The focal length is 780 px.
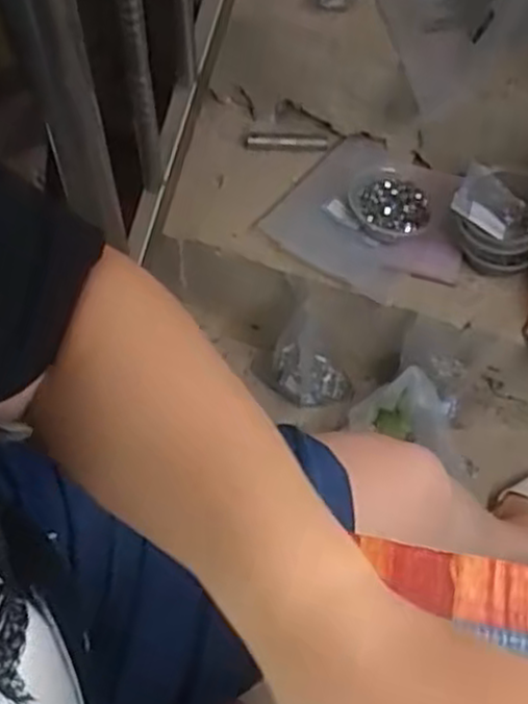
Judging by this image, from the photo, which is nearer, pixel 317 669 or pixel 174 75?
pixel 317 669

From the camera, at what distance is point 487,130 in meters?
1.080

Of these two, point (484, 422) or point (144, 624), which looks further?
point (484, 422)

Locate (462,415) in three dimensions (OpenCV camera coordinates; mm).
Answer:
(290, 92, 1124)

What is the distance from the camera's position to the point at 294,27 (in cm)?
109.6

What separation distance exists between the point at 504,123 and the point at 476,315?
265mm

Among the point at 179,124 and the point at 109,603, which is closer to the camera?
the point at 109,603

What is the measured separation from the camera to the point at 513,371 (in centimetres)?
108.3

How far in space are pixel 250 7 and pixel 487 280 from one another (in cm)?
50.8

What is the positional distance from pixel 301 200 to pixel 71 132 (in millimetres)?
462

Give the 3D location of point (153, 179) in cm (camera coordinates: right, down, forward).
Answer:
(-14.2, -22.3, 103.1)

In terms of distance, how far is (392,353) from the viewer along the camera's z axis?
1099mm

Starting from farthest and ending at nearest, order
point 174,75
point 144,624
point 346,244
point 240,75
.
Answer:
point 240,75 → point 346,244 → point 174,75 → point 144,624

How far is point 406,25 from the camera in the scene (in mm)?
1082

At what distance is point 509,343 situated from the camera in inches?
39.36

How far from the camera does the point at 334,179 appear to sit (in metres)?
1.147

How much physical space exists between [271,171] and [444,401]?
45.2 centimetres

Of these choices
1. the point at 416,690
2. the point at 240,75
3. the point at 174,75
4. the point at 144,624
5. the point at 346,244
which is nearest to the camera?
the point at 416,690

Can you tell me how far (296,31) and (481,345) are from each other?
502 millimetres

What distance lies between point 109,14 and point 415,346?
21.79 inches

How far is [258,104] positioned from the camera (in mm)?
1214

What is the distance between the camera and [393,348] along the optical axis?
42.90 inches

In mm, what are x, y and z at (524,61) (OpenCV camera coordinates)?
(344, -383, 1023)
